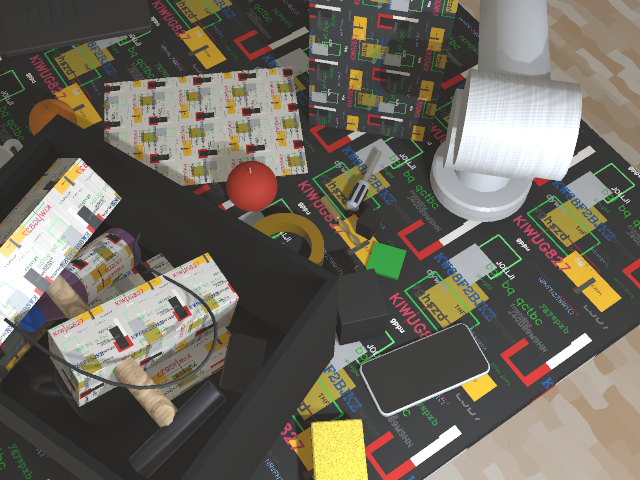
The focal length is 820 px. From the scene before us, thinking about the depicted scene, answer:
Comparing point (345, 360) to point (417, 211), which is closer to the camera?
point (345, 360)

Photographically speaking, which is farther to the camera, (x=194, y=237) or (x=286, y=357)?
(x=194, y=237)

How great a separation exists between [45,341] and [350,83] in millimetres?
542

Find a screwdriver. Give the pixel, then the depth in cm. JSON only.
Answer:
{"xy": [361, 187], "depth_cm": 116.7}

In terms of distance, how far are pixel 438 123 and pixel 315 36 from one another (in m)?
0.268

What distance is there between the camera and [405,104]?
3.840 feet

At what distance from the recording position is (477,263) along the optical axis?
3.712 feet

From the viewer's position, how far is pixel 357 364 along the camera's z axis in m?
1.054

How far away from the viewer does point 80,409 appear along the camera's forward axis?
963mm

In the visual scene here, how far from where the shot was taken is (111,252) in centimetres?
99.7

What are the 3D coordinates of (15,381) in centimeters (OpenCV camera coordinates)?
(-38.6, 17.9, 103.3)

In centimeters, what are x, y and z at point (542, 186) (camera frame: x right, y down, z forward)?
(32.7, -7.9, 119.8)

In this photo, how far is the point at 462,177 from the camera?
1.148m

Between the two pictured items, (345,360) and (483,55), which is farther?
(345,360)

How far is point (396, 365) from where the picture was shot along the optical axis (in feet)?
3.428

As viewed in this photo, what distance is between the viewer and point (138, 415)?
1.013 metres

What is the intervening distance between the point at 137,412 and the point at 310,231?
13.02 inches
